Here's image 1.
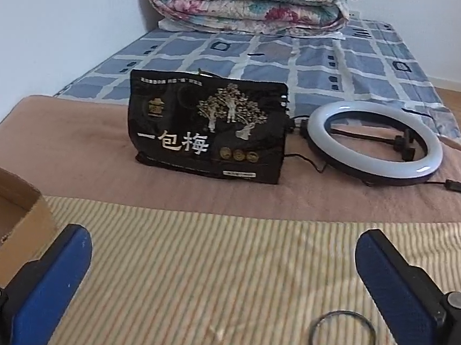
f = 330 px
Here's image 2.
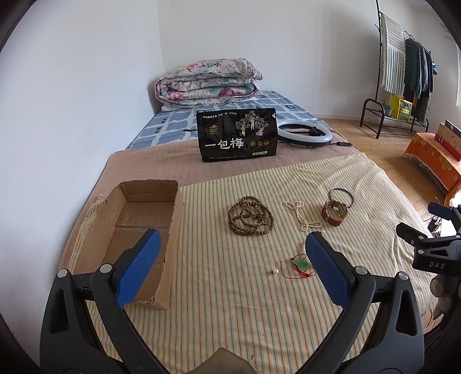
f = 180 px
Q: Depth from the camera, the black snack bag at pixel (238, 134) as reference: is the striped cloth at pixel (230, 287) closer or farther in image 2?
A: Closer
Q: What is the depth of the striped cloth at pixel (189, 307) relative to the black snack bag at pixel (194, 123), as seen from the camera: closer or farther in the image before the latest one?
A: Closer
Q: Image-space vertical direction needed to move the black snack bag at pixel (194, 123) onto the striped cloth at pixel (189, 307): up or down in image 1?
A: Down
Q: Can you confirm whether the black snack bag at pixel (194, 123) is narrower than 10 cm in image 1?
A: No
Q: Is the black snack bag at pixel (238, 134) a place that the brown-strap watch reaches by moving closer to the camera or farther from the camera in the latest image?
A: Farther
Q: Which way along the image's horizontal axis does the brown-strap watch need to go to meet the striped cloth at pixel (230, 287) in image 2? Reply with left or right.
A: Left
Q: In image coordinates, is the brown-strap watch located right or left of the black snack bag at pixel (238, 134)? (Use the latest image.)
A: Right
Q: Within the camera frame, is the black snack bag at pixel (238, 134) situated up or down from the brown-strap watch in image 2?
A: Up
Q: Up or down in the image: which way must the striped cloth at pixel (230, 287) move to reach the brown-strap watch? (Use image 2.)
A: Up
